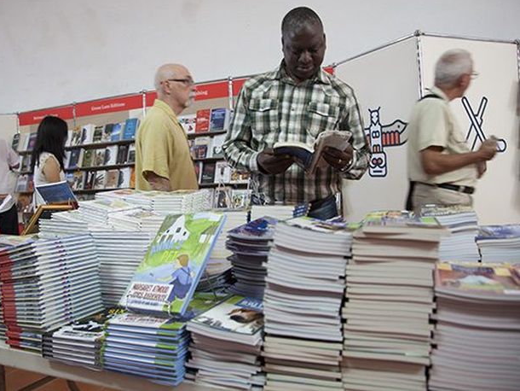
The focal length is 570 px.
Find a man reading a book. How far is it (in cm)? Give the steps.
Pixel: (297, 121)
Opposite edges: (296, 8), (311, 215)
Size in pixels = sqrt((311 - 296)^2 + (215 - 8)^2) = 208 px
Real size ≈ 84.2 cm
Distance from the camera = focal length * real size / size in pixels = 570 * 84.2 / 208 = 230.7 cm
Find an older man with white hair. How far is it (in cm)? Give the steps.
Pixel: (444, 141)
Opposite edges: (439, 204), (451, 50)
Size in pixels = sqrt((451 - 439)^2 + (204 - 50)^2) = 154 px
Real size ≈ 73.4 cm
Distance from the camera = focal length * real size / size in pixels = 570 * 73.4 / 154 = 271.7 cm
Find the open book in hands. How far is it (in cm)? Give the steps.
Pixel: (314, 153)
Opposite edges: (275, 154), (349, 138)
Size in pixels = sqrt((349 - 275)^2 + (154 - 138)^2) = 76 px
Real size ≈ 25.7 cm
Distance from the camera = focal length * real size / size in pixels = 570 * 25.7 / 76 = 192.8 cm
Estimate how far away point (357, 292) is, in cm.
136.5
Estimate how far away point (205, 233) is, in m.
1.63
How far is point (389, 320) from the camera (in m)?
1.34
